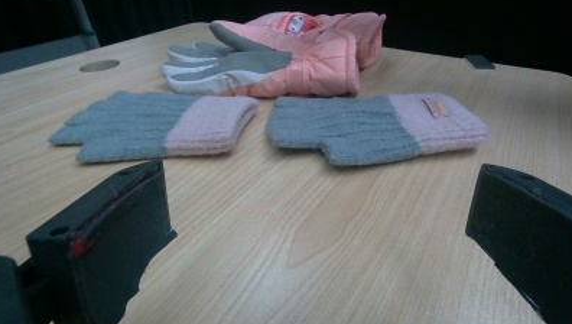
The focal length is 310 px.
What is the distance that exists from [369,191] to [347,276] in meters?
0.065

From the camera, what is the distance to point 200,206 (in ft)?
0.626

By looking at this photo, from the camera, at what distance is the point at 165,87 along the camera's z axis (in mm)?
349

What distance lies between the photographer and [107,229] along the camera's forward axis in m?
0.065

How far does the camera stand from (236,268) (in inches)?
6.04

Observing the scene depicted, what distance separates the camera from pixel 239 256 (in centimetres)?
15.9

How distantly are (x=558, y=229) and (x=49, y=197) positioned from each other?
0.824 feet

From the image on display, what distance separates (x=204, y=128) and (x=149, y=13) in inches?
73.81

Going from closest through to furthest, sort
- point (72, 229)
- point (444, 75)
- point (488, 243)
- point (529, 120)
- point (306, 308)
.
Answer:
point (72, 229)
point (488, 243)
point (306, 308)
point (529, 120)
point (444, 75)

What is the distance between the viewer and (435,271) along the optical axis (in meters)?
0.148

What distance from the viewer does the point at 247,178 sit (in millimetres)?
211

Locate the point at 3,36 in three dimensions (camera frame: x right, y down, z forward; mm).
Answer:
(-1135, -502, 1269)

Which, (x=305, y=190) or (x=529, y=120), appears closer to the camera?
(x=305, y=190)

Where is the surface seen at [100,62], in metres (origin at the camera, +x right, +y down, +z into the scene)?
(-0.257, -0.137, 0.434)

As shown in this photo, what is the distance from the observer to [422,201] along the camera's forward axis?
0.187 m

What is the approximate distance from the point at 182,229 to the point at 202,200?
2.4cm

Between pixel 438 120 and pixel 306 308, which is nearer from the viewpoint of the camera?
pixel 306 308
